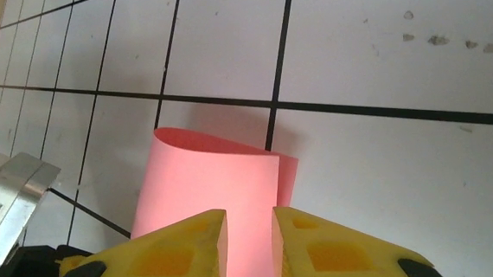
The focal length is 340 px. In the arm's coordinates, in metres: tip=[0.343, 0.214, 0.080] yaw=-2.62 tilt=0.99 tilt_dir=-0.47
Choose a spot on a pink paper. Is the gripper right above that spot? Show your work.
Pink paper: pixel (198, 173)
Spot straight below the gripper: (352, 218)
Offset right in the picture: about -0.058 m
Offset up in the picture: about 0.020 m
Picture right, in the arm's axes = (cos(yaw), sin(yaw)) = (cos(-2.62), sin(-2.62)) = (-0.867, -0.498)
Picture up, in the arm's axes = (-sin(yaw), cos(yaw)) = (0.498, -0.867)
Move = offset right * picture right + offset up * picture up = -0.058 * (-0.867, -0.498) + 0.020 * (0.498, -0.867) = (0.060, 0.012) m
New position = tip + move = (0.343, 0.214) + (0.060, 0.012) = (0.403, 0.226) m
Distance to move = sqrt(0.060^2 + 0.012^2) = 0.061 m
Lined up (within 0.02 m)? 0.061 >= 0.02, so no
